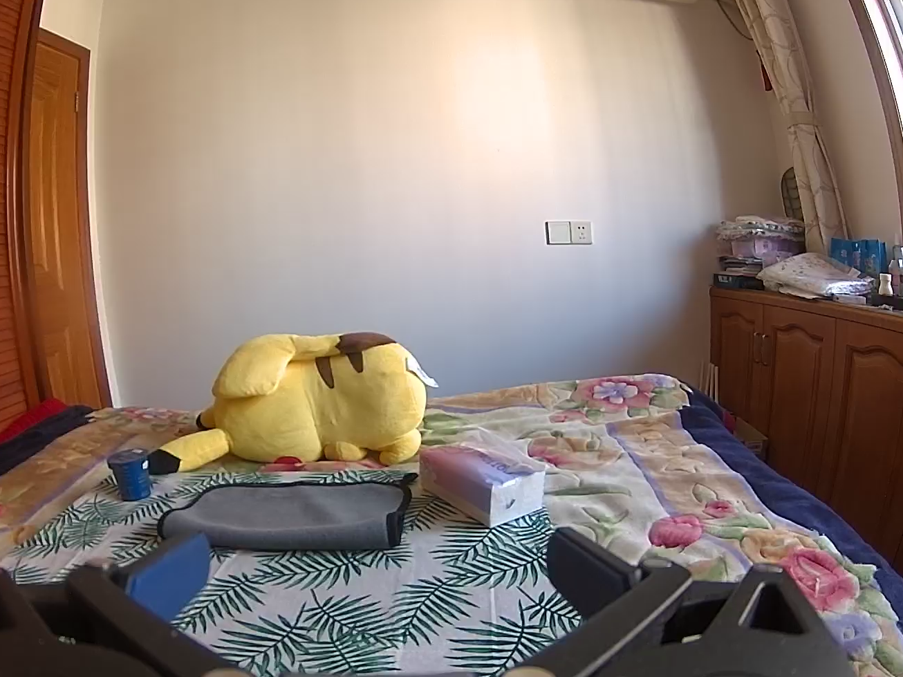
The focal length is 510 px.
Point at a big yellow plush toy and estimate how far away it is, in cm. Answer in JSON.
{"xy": [345, 397], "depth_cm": 86.9}
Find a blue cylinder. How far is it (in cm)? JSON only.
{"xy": [130, 465], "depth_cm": 69.0}
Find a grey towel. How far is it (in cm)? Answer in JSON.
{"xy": [299, 515], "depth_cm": 62.2}
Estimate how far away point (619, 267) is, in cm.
168.9
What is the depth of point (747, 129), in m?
1.426
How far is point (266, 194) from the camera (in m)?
1.792
